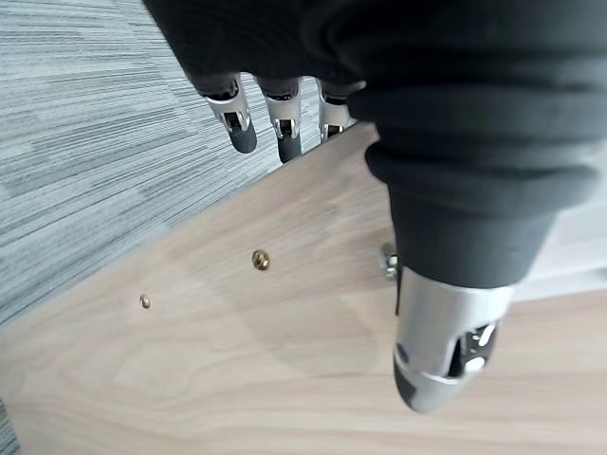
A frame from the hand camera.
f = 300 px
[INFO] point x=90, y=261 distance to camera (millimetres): 689
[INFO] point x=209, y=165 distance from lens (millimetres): 1057
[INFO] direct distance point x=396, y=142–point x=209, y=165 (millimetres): 1099
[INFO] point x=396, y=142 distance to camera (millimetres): 57
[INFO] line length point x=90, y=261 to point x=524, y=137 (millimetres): 842
